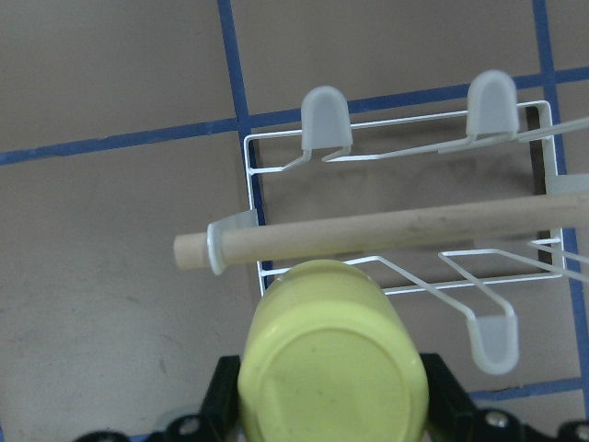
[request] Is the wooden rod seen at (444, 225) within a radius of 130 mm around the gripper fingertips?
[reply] yes
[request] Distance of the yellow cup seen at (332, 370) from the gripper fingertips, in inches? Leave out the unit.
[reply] 1.2
